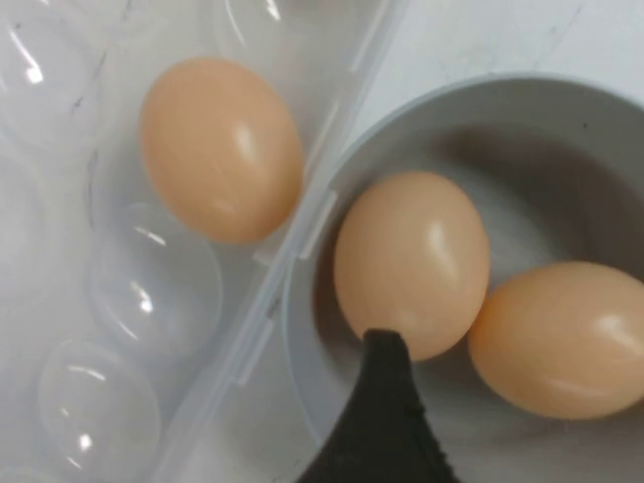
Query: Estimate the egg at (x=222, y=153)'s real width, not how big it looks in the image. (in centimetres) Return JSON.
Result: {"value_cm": 5.5}
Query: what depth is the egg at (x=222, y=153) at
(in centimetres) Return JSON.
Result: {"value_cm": 17.1}
